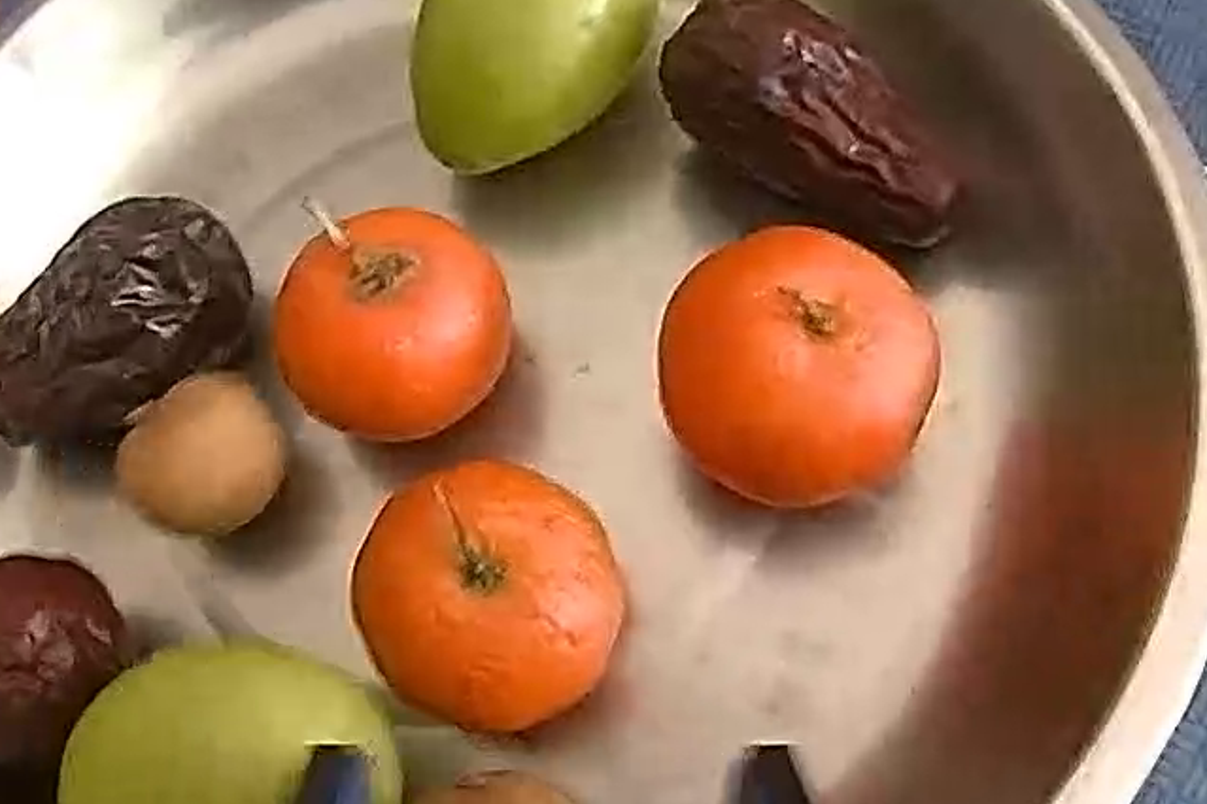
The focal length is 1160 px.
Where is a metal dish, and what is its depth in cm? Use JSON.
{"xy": [981, 653], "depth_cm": 14.7}
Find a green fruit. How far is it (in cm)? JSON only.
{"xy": [541, 6], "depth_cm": 17.2}
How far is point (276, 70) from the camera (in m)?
0.21
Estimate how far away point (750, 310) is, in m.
0.14
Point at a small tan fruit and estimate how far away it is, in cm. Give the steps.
Position in the image: (204, 450)
Edges: (136, 508), (271, 411)
Span in pixels = sqrt((271 - 136)**2 + (508 - 411)**2) = 166 px
Actual span ~ 2.5 cm
Depth = focal length * actual span / span in pixels = 1160 * 2.5 / 166 = 17.5 cm
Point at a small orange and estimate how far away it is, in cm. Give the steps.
Position in the image: (488, 595)
Edges: (365, 538), (612, 652)
Span in pixels = sqrt((612 - 365)**2 + (652 - 538)**2) = 272 px
Actual span ~ 3.5 cm
Depth = focal length * actual span / span in pixels = 1160 * 3.5 / 272 = 14.9 cm
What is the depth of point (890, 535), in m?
0.16
